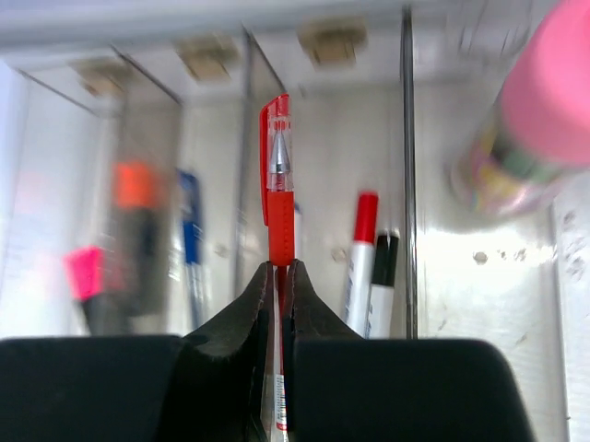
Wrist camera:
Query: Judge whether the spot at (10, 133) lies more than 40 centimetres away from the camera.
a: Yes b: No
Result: b
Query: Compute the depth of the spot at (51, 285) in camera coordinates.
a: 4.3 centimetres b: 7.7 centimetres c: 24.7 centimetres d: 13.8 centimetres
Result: c
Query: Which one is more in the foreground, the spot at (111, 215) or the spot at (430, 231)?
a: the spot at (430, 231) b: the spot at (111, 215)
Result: a
